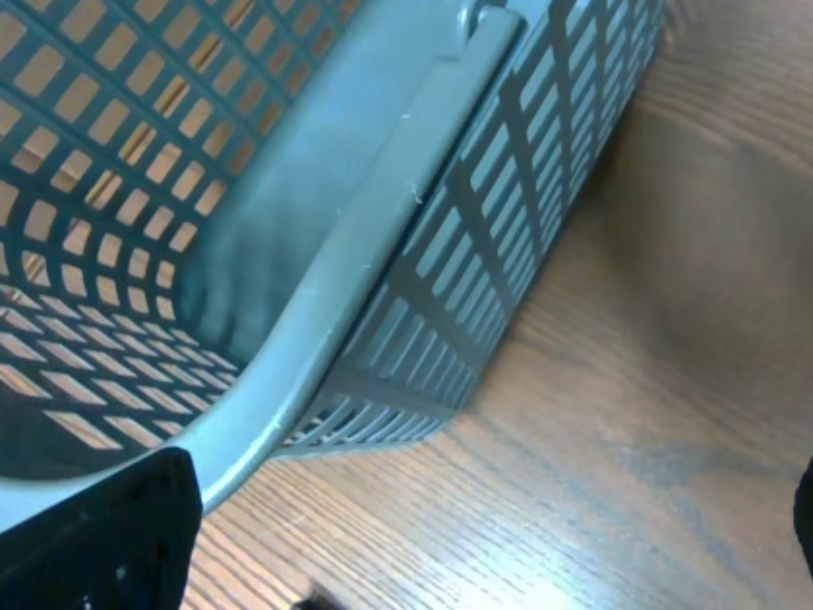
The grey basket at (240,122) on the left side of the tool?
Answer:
Yep.
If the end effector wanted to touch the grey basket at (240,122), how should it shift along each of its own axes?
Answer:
Left by 179 mm, down by 34 mm and forward by 370 mm.
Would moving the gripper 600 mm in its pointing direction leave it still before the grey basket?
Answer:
Nope.
